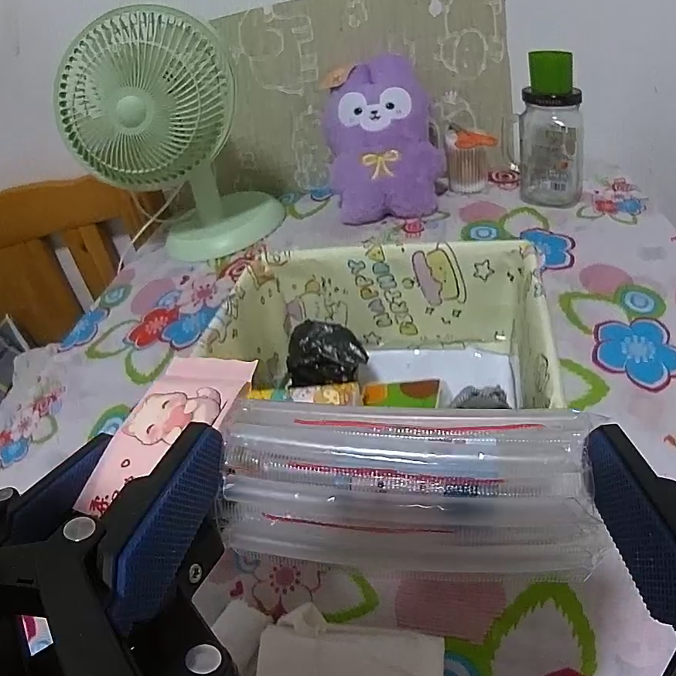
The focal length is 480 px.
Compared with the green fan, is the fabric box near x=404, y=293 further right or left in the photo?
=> Right.
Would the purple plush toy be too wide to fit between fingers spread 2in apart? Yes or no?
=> Yes.
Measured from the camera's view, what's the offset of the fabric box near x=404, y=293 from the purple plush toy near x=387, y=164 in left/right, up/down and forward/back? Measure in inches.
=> Right 1in; down 6in; back 8in.
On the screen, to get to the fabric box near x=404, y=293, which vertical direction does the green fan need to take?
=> Down.
